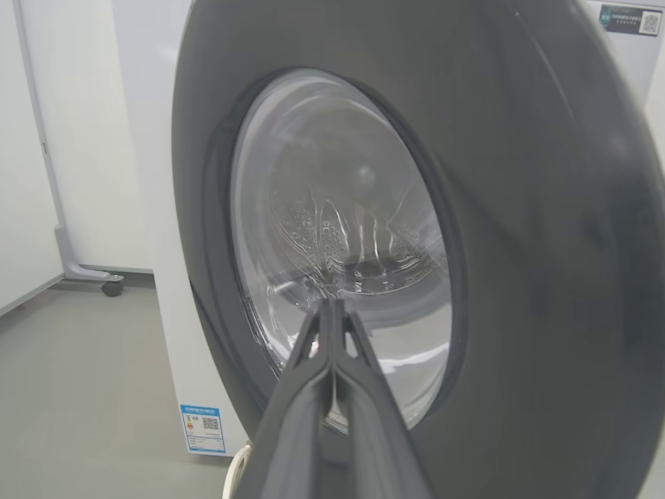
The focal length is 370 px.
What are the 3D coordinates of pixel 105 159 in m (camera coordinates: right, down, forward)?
(-0.703, -0.277, 1.127)

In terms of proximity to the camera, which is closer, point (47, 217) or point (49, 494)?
point (49, 494)

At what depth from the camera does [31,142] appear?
1.074m

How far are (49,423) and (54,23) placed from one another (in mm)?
1037

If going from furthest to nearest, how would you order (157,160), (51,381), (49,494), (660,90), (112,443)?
(660,90)
(51,381)
(112,443)
(49,494)
(157,160)

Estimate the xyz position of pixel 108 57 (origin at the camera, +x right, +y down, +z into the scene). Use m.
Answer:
(-0.620, -0.531, 1.014)

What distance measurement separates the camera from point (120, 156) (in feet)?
3.673

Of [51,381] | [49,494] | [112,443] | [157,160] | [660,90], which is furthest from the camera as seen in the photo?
[660,90]

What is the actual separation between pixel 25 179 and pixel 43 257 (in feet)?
0.826

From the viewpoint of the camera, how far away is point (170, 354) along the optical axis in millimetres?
567

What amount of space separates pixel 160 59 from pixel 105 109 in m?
0.836

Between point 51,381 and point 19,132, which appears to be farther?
point 19,132

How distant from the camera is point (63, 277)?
1.243 metres

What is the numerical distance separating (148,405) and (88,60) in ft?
3.121

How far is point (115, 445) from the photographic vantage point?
67.7cm

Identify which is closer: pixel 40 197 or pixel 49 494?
pixel 49 494

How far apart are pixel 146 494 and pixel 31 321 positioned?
796 millimetres

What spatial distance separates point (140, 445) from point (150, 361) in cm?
27.2

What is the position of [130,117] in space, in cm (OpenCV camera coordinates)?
(-24.1, -15.7, 43.8)

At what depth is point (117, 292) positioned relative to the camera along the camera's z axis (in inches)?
49.52

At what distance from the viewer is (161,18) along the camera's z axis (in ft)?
1.295

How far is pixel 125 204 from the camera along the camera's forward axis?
1177mm

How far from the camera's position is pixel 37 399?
776 mm
